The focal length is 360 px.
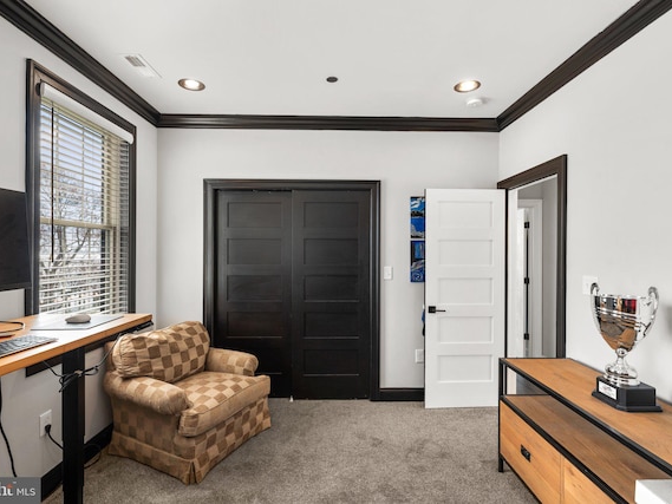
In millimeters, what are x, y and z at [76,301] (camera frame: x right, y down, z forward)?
(-1659, 317, 2290)

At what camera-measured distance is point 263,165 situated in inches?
127

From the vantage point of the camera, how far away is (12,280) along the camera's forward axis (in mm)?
1430

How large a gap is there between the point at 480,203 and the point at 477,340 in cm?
119

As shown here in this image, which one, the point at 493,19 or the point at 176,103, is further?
the point at 176,103

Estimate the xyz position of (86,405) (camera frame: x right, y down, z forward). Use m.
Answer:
(-1.62, 1.00, 2.33)

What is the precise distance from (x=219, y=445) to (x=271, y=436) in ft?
1.53

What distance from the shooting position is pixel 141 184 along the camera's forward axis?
9.61ft

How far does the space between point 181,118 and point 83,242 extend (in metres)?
1.39

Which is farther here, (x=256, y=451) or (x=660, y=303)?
(x=256, y=451)

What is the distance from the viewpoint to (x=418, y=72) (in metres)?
2.38

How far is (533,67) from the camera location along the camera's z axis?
2318mm

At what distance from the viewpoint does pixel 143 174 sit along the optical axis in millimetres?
2967

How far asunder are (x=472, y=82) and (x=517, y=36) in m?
0.55

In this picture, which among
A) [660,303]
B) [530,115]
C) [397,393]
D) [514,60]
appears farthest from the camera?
[397,393]

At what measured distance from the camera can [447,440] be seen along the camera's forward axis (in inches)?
100

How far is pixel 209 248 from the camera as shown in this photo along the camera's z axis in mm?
3185

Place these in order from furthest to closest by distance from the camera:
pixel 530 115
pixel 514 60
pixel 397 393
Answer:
pixel 397 393 → pixel 530 115 → pixel 514 60

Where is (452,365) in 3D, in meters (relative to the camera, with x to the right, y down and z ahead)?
(1.01, 0.98, 3.11)

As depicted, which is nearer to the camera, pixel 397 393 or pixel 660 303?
pixel 660 303

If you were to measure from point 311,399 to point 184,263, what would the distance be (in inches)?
65.9

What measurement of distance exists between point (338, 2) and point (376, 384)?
2.84 meters

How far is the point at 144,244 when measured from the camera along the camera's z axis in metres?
2.99
